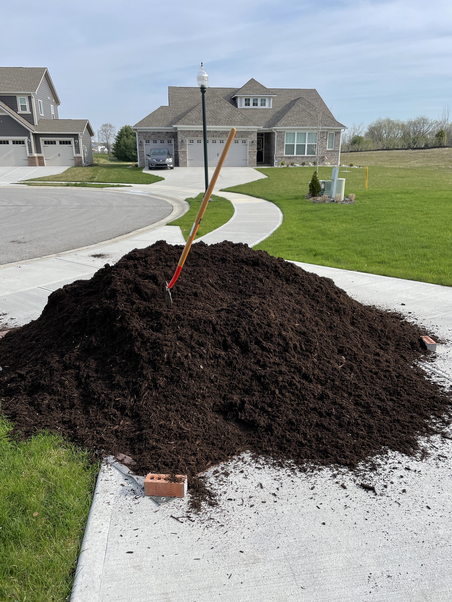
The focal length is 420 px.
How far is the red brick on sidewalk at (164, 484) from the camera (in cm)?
246.3
